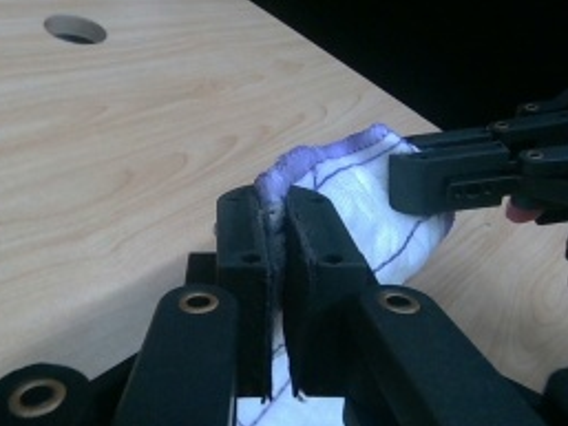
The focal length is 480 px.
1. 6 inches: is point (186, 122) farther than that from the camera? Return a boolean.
True
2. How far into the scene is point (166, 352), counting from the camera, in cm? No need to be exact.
About 6 centimeters.
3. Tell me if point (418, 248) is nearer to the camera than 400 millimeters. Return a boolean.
True
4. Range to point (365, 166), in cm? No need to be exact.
About 17 centimeters.
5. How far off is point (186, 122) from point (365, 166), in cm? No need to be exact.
About 19 centimeters.
